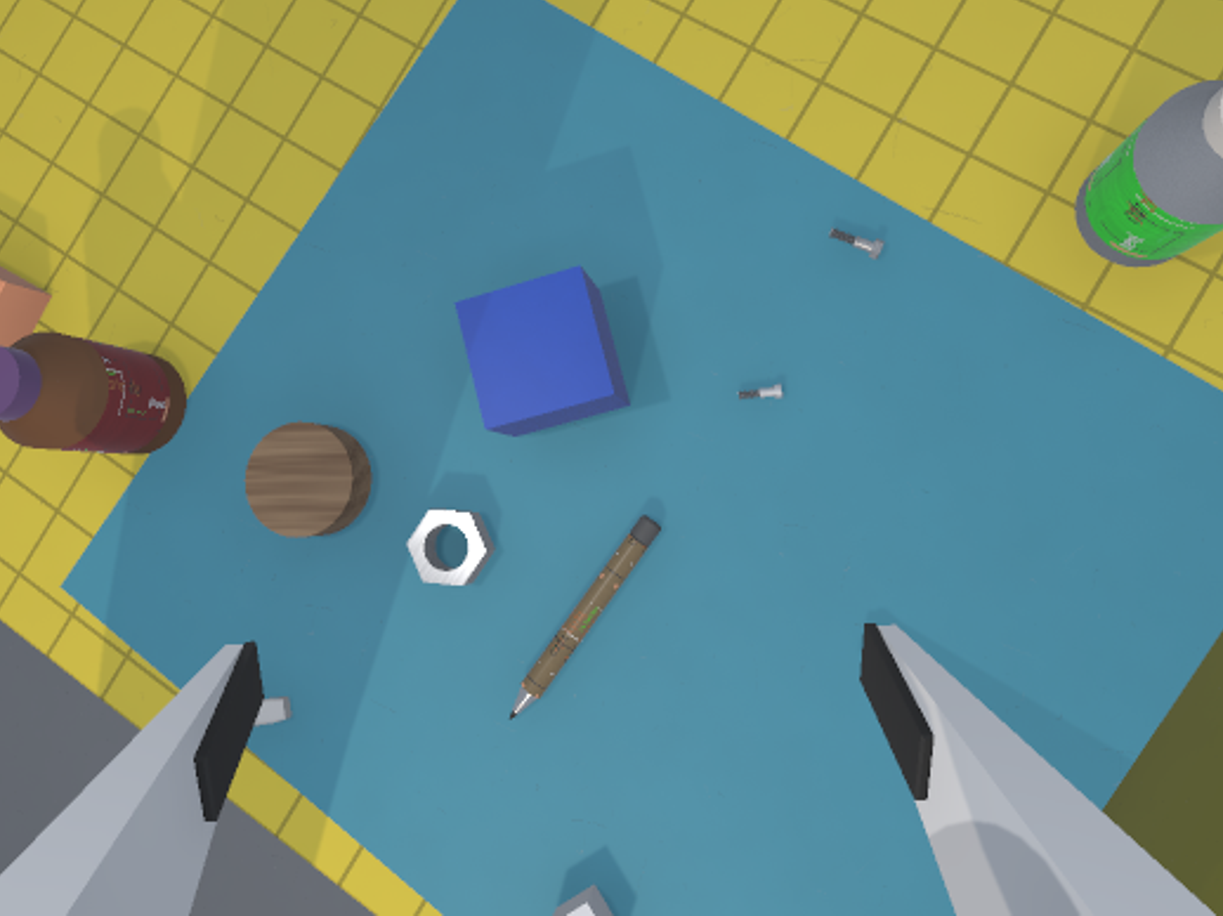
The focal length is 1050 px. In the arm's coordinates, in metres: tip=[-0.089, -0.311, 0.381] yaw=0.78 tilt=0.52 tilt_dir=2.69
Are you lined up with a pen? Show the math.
Pen: at (586, 612)
Where the gripper would land: (681, 559)
Gap right in the picture ≈ -0.042 m
Gap up in the picture ≈ -0.022 m
Picture right, in the arm's axes = (cos(yaw), sin(yaw)) = (cos(0.78), sin(0.78)) = (0.711, 0.703)
Picture up, in the arm's axes = (-sin(yaw), cos(yaw)) = (-0.703, 0.711)
Move = gap right × picture right + gap up × picture up = -0.042 × (0.711, 0.703) + (-0.022) × (-0.703, 0.711) = (-0.014, -0.045) m
Goal = tip + move = (-0.089, -0.311) + (-0.014, -0.045) = (-0.103, -0.356) m
Distance to move = √((-0.014)² + (-0.045)²) = 0.047 m
Lined up (within 0.02 m)? 0.047 ≥ 0.02, so no
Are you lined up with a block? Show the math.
Block: at (541, 352)
Where the gripper would land: (681, 559)
Gap right in the picture ≈ -0.049 m
Gap up in the picture ≈ 0.087 m
Picture right, in the arm's axes = (cos(yaw), sin(yaw)) = (cos(0.78), sin(0.78)) = (0.711, 0.703)
Picture up, in the arm's axes = (-sin(yaw), cos(yaw)) = (-0.703, 0.711)
Move = gap right × picture right + gap up × picture up = -0.049 × (0.711, 0.703) + 0.087 × (-0.703, 0.711) = (-0.096, 0.027) m
Goal = tip + move = (-0.089, -0.311) + (-0.096, 0.027) = (-0.185, -0.284) m
Distance to move = √((-0.096)² + 0.027²) = 0.100 m
Lined up (within 0.02 m)? 0.100 ≥ 0.02, so no
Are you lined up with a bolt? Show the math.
Bolt: at (763, 393)
Where the gripper would land: (681, 559)
Gap right in the picture ≈ 0.040 m
Gap up in the picture ≈ 0.070 m
Picture right, in the arm's axes = (cos(yaw), sin(yaw)) = (cos(0.78), sin(0.78)) = (0.711, 0.703)
Picture up, in the arm's axes = (-sin(yaw), cos(yaw)) = (-0.703, 0.711)
Move = gap right × picture right + gap up × picture up = 0.040 × (0.711, 0.703) + 0.070 × (-0.703, 0.711) = (-0.021, 0.078) m
Goal = tip + move = (-0.089, -0.311) + (-0.021, 0.078) = (-0.110, -0.233) m
Distance to move = √((-0.021)² + 0.078²) = 0.081 m
Lined up (within 0.02 m)? 0.081 ≥ 0.02, so no
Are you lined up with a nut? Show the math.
Nut: at (428, 553)
Where the gripper would land: (681, 559)
Gap right in the picture ≈ -0.112 m
Gap up in the picture ≈ 0.006 m
Picture right, in the arm's axes = (cos(yaw), sin(yaw)) = (cos(0.78), sin(0.78)) = (0.711, 0.703)
Picture up, in the arm's axes = (-sin(yaw), cos(yaw)) = (-0.703, 0.711)
Move = gap right × picture right + gap up × picture up = -0.112 × (0.711, 0.703) + 0.006 × (-0.703, 0.711) = (-0.084, -0.074) m
Goal = tip + move = (-0.089, -0.311) + (-0.084, -0.074) = (-0.173, -0.385) m
Distance to move = √((-0.084)² + (-0.074)²) = 0.112 m
Lined up (within 0.02 m)? 0.112 ≥ 0.02, so no
